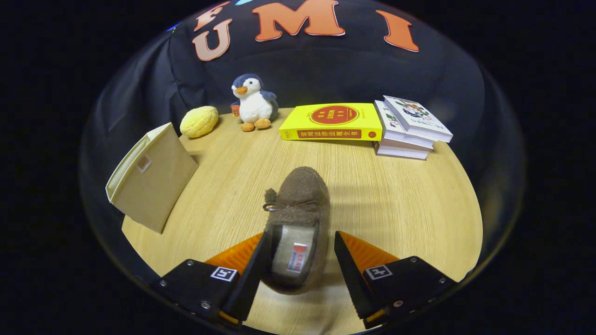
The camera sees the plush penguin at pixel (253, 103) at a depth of 0.419 meters.
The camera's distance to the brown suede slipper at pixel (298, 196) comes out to 0.210 meters.
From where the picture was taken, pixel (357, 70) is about 0.432 meters away.
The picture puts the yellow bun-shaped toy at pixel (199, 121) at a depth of 0.452 meters.
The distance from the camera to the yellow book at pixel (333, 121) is 0.363 meters.
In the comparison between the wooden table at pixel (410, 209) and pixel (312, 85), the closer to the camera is the wooden table at pixel (410, 209).
